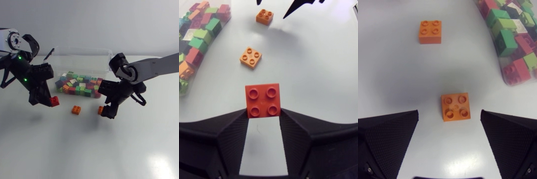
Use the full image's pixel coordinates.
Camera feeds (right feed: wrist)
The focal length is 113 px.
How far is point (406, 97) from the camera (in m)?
0.141
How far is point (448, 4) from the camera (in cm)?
18.6
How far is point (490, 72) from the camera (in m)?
0.160
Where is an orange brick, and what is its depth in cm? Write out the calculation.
Position in the image: (455, 106)
Endpoints: (441, 108), (469, 105)
Apparent size = sqrt((469 - 441)**2 + (108 - 105)**2) = 28 px
Real size ~ 3.2 cm
Depth = focal length * real size / apparent size = 113 * 3.2 / 28 = 12.9 cm
